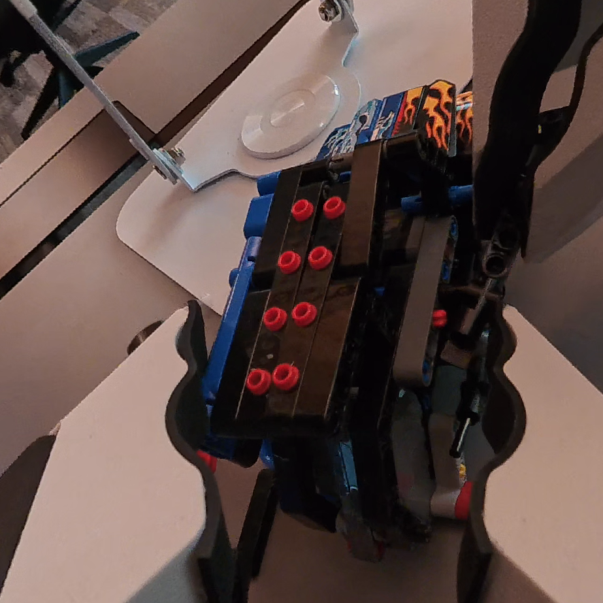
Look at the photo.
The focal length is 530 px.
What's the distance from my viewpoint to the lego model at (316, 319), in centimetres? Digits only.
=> 12
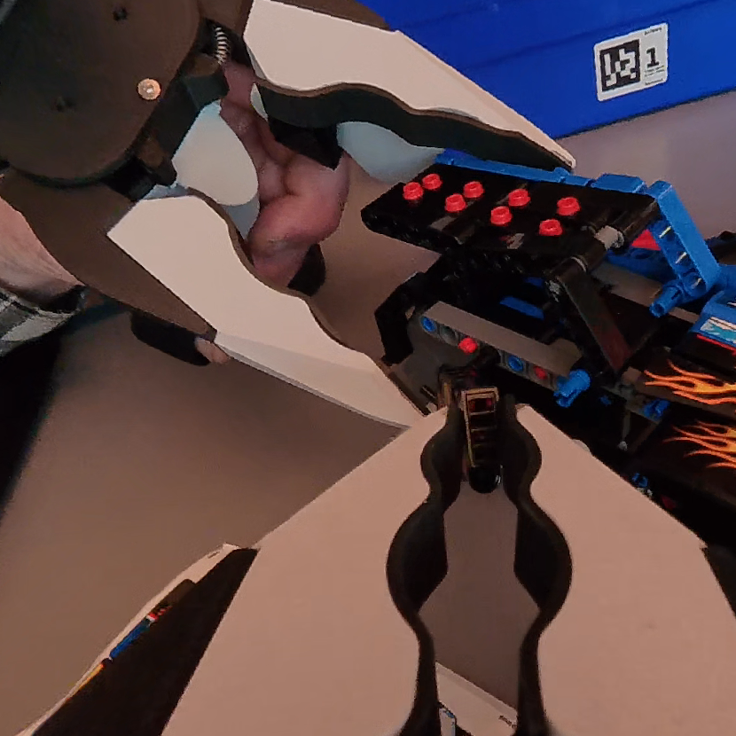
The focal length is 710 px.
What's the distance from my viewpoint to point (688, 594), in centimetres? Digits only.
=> 8
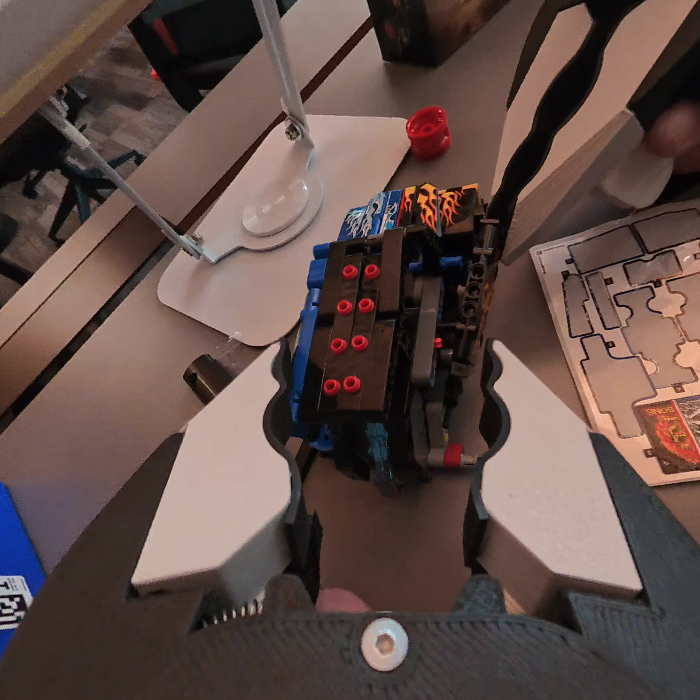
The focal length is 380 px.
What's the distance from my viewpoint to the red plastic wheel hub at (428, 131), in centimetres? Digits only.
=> 29
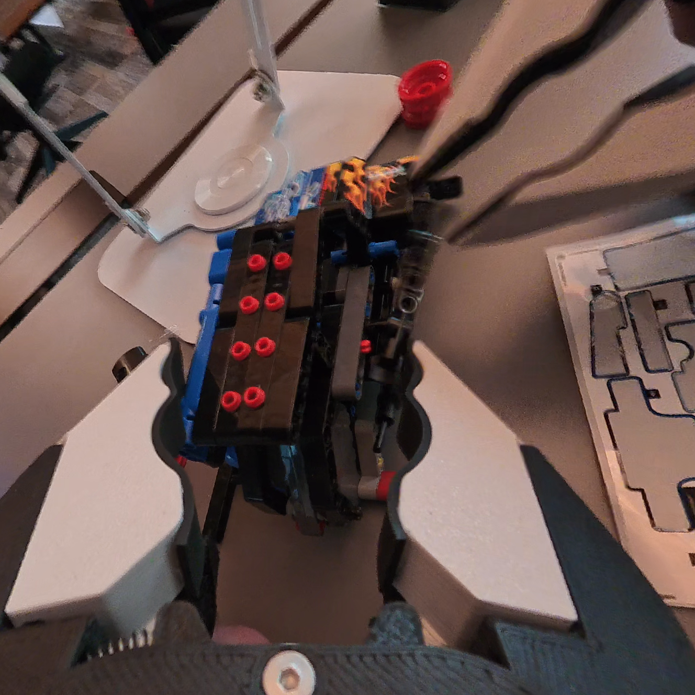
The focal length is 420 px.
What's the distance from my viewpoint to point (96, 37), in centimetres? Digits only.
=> 296
